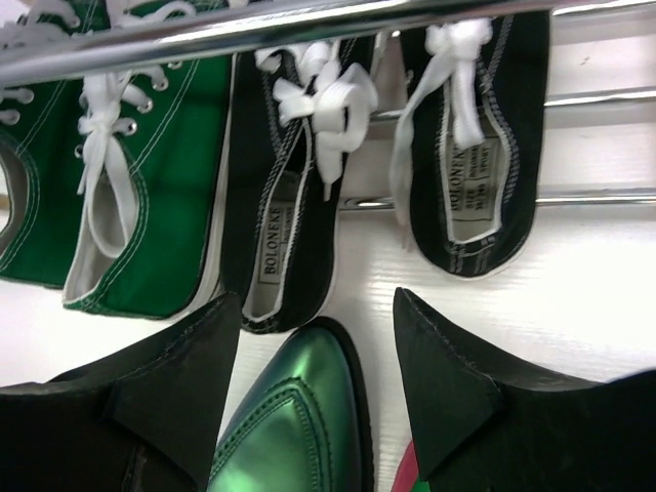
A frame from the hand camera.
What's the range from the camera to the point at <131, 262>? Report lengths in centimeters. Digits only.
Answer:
21.6
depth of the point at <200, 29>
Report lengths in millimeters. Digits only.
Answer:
100
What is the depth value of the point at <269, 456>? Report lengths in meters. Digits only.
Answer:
0.215
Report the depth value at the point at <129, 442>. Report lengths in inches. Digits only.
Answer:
2.7
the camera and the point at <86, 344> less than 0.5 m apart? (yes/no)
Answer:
Yes
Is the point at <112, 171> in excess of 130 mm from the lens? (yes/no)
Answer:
Yes
